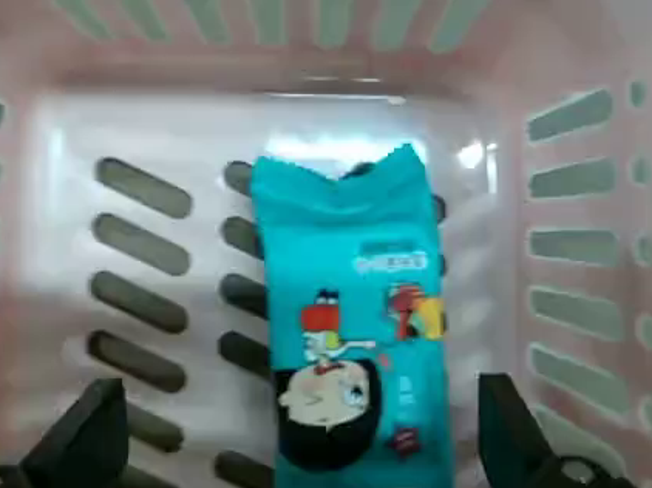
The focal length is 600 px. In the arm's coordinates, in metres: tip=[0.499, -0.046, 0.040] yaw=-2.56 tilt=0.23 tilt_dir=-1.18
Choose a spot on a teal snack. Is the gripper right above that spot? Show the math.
Teal snack: at (363, 321)
Spot straight below the gripper: (307, 380)
Gap right in the picture: about 0.015 m
Gap up in the picture: about 0.015 m
Picture right, in the arm's axes = (cos(yaw), sin(yaw)) = (cos(-2.56), sin(-2.56)) = (-0.836, -0.549)
Picture up, in the arm's axes = (-sin(yaw), cos(yaw)) = (0.549, -0.836)
Move = gap right * picture right + gap up * picture up = 0.015 * (-0.836, -0.549) + 0.015 * (0.549, -0.836) = (-0.004, -0.021) m
New position = tip + move = (0.499, -0.046) + (-0.004, -0.021) = (0.495, -0.067) m
Distance to move = sqrt((-0.004)^2 + (-0.021)^2) = 0.021 m
Lined up (within 0.02 m)? 0.021 >= 0.02, so no
